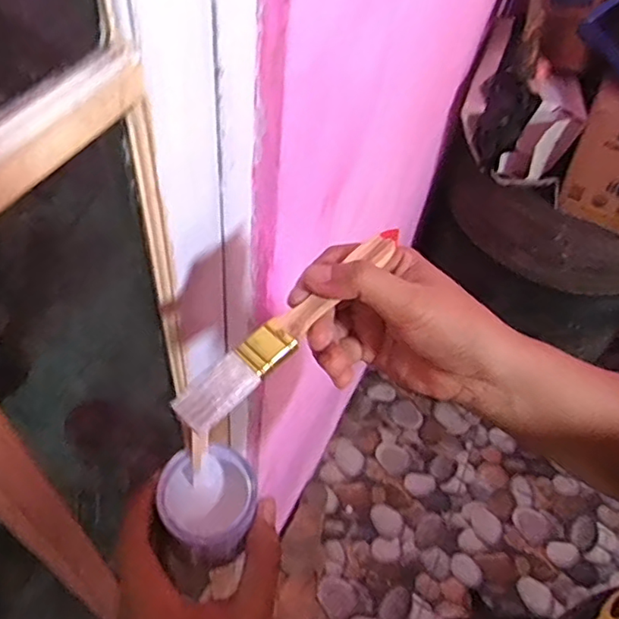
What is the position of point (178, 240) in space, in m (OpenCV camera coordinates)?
(-0.081, -0.042, 0.356)

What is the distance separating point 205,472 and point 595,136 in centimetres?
108.7

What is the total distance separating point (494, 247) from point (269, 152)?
1.024 meters

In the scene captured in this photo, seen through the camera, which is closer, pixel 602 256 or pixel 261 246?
pixel 261 246

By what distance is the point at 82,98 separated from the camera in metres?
0.231

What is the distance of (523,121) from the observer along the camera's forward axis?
45.50 inches

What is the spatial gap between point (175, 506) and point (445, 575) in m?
1.339

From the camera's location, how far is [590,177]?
117.2 centimetres

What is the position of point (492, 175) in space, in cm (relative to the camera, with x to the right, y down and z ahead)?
(39.4, -28.8, 124.6)

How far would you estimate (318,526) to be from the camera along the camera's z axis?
149.2 cm

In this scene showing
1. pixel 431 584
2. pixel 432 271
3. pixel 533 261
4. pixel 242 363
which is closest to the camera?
pixel 242 363

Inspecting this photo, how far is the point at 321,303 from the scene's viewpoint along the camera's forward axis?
322 mm

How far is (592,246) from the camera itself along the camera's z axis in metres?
1.275

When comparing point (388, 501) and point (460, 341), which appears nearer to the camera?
point (460, 341)

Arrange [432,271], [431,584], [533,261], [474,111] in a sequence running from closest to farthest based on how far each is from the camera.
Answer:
[432,271] → [474,111] → [533,261] → [431,584]

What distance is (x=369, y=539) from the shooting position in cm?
151.3

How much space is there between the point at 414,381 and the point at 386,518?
1.299 meters

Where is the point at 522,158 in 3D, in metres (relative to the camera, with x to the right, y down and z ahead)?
(0.442, -0.315, 1.203)

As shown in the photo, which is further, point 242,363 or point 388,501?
point 388,501

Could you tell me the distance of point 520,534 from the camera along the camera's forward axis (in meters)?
1.530

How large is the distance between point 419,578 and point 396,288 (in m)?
1.356

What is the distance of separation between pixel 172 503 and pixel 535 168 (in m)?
1.111

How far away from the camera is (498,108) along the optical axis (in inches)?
45.57
